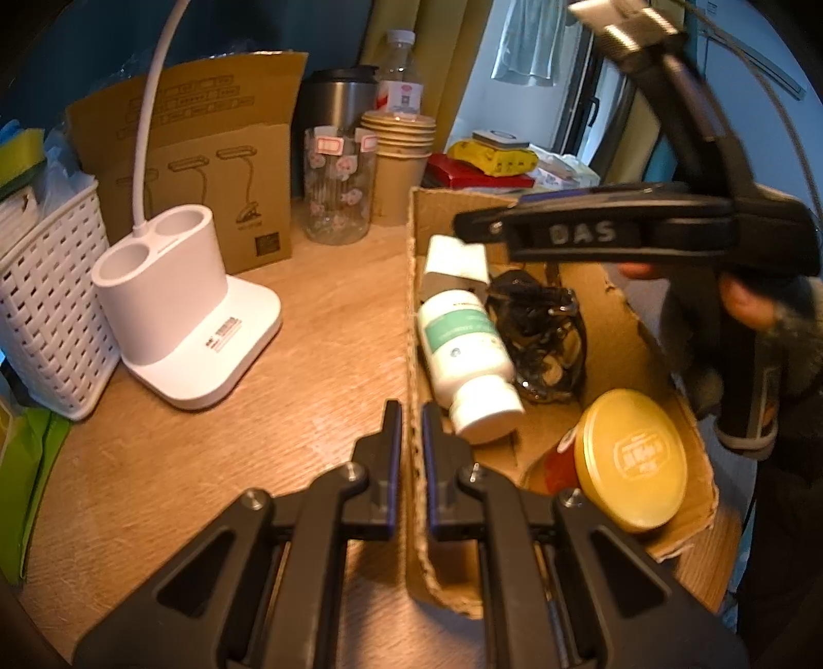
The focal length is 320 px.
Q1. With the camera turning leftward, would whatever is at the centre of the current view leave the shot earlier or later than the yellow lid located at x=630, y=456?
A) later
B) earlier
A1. A

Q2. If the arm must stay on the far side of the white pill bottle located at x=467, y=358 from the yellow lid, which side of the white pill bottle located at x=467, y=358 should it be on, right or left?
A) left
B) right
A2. A

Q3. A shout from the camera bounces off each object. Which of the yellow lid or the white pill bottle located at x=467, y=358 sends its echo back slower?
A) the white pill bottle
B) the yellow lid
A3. A

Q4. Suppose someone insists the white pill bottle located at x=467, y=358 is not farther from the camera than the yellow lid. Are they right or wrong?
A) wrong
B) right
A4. A

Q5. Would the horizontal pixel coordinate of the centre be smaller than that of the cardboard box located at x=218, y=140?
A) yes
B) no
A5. B

